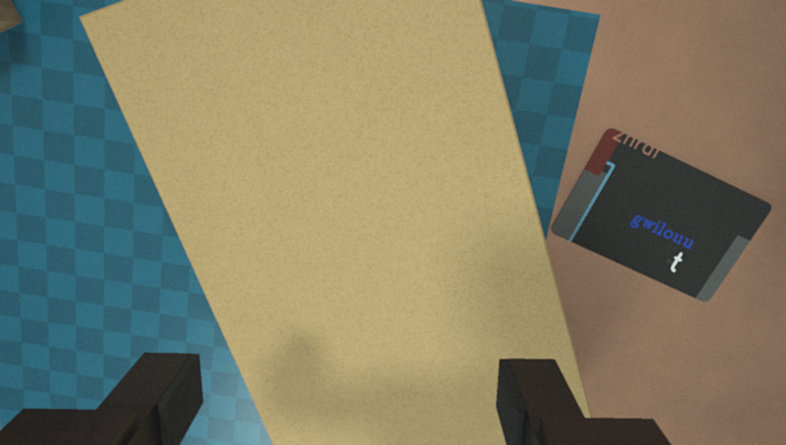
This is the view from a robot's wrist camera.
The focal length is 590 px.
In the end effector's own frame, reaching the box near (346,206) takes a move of 0.008 metres left, 0.018 metres up and 0.090 metres forward.
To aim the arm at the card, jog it 0.131 metres right and 0.001 metres up.
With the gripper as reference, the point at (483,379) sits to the right.
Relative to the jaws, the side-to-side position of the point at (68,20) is 0.130 metres left.
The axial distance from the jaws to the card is 0.140 metres.
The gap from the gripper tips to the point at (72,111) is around 0.204 metres.
